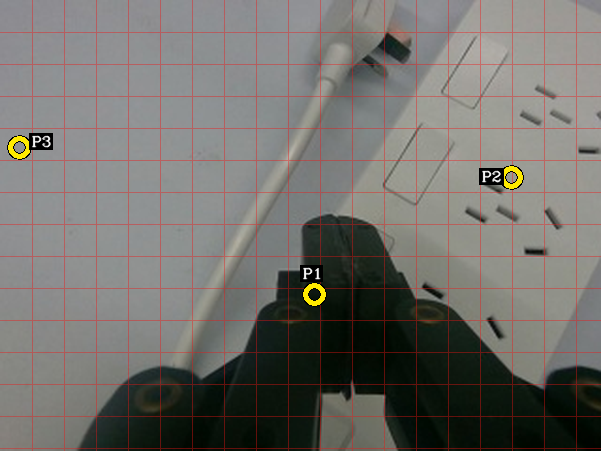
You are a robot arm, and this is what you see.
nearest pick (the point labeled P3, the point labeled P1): the point labeled P1
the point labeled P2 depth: 5.8 in
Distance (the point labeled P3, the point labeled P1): 7.1 in
